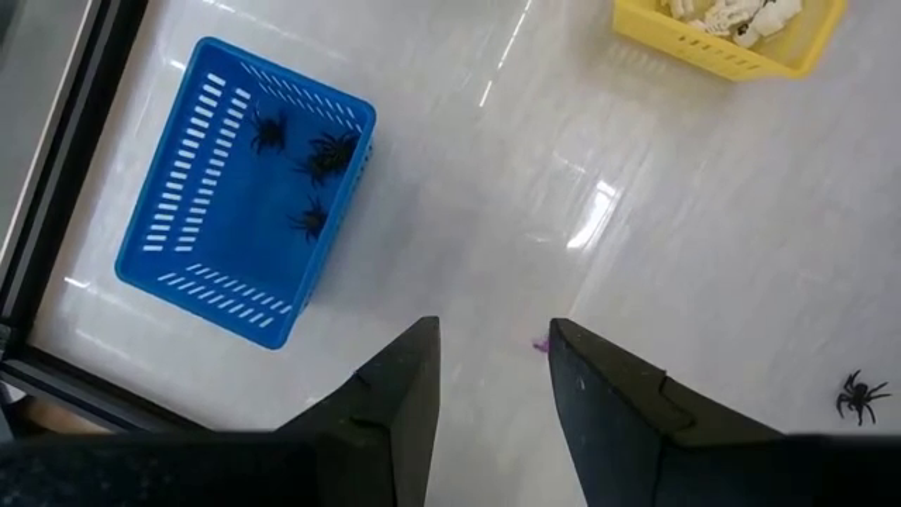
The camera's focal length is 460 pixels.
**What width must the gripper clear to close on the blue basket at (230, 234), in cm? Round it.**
12 centimeters

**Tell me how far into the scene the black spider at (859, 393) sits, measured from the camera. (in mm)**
295 millimeters

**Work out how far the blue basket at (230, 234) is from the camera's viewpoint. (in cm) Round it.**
32 centimeters

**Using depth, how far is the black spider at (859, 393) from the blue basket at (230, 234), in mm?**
435 millimeters

